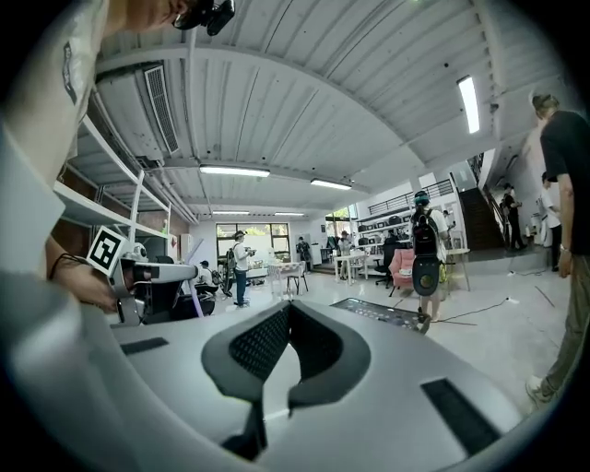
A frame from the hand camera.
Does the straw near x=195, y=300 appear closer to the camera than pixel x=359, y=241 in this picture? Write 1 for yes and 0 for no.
1

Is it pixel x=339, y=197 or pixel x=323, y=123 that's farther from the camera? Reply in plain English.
Of pixel x=339, y=197 and pixel x=323, y=123, the more distant from the viewpoint is pixel x=339, y=197.

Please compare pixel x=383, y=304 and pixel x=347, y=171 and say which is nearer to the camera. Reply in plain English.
Of the two, pixel x=383, y=304 and pixel x=347, y=171, the one nearest the camera is pixel x=383, y=304.

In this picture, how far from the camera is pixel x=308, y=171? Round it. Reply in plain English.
In camera coordinates, pixel x=308, y=171 has a depth of 3.0 metres.

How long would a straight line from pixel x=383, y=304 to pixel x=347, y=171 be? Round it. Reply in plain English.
Pixel x=383, y=304 and pixel x=347, y=171 sit about 3.0 metres from each other.

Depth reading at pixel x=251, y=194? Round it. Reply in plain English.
Pixel x=251, y=194 lies at roughly 4.0 metres from the camera.

